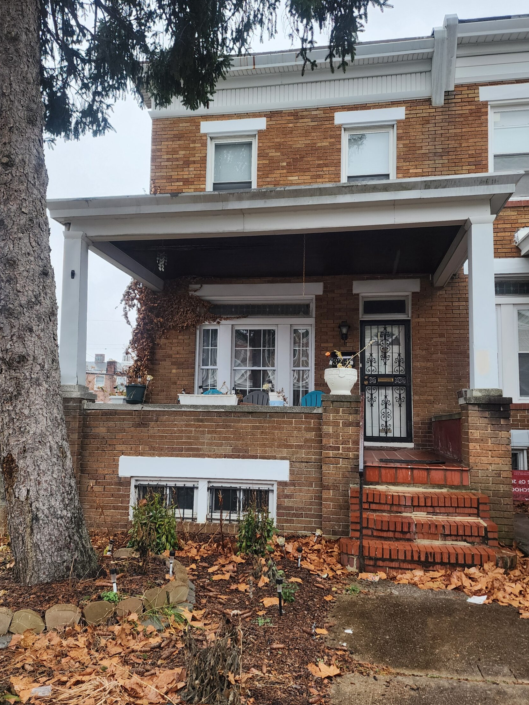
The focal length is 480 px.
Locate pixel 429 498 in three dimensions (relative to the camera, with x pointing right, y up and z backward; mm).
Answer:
(1728, -1539, -5033)

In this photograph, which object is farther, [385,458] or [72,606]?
[385,458]

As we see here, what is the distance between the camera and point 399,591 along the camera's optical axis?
427cm

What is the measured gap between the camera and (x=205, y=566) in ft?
15.4

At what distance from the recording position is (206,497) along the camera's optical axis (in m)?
5.83

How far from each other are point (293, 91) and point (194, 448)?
737 centimetres

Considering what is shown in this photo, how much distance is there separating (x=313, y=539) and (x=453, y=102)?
825cm

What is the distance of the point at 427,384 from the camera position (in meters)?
8.31

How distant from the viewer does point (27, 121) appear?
439cm

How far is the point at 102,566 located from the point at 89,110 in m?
6.02

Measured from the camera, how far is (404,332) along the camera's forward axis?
870 cm

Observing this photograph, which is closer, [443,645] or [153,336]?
[443,645]

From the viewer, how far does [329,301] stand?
344 inches

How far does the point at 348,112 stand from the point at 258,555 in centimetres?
820

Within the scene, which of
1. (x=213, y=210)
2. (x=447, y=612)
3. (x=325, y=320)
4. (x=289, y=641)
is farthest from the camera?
(x=325, y=320)

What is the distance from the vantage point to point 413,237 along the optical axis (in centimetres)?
685

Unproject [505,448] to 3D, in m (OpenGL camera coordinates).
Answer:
(2.64, -1.06, -5.27)

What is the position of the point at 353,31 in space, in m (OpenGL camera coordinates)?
(1.06, 3.85, -5.94)

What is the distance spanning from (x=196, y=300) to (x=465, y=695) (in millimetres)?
7318

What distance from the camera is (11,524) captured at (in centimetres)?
390

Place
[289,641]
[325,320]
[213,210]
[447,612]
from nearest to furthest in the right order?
[289,641]
[447,612]
[213,210]
[325,320]

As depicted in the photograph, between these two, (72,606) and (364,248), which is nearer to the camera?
(72,606)

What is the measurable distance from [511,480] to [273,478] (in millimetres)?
2670
